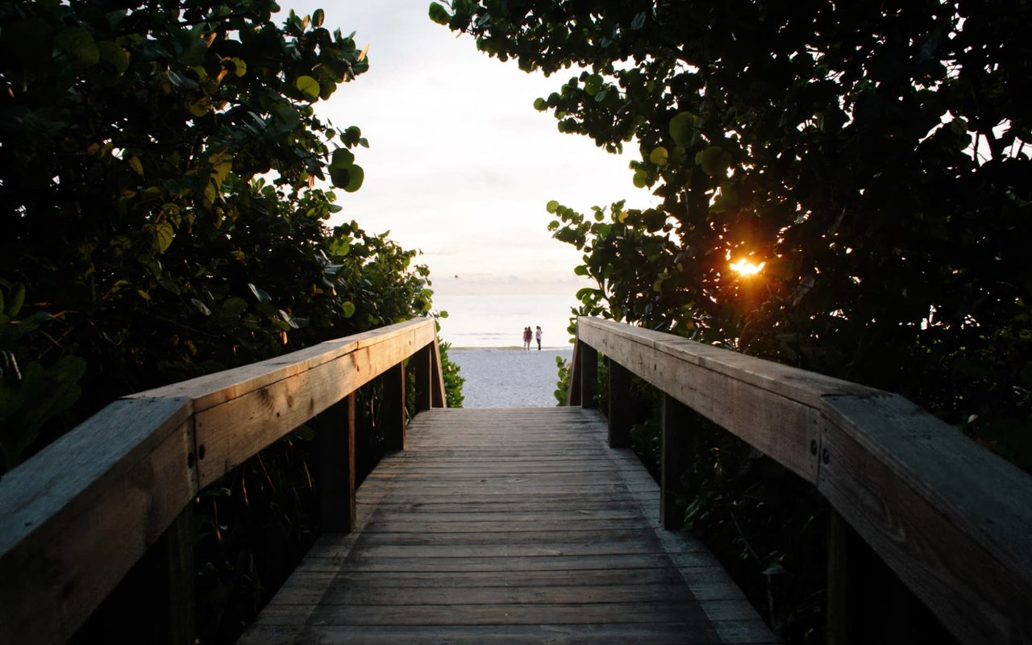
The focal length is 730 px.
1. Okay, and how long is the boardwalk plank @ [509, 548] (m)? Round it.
1.7 metres.
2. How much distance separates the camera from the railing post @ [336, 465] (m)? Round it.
3.3 metres.
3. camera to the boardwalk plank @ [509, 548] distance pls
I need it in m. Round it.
3.2 metres, roughly.
